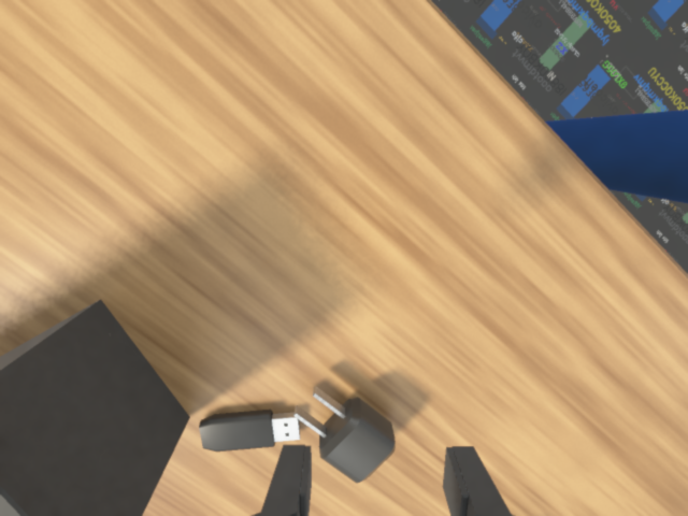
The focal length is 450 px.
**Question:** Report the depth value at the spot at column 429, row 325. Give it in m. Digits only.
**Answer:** 0.200

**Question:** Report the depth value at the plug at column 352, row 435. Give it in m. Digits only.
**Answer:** 0.188

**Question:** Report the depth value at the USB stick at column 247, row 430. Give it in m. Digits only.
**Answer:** 0.202

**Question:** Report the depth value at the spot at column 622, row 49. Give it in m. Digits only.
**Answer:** 1.044

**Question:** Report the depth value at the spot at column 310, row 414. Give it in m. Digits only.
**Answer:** 0.210

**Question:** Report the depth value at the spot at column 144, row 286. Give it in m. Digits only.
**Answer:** 0.191

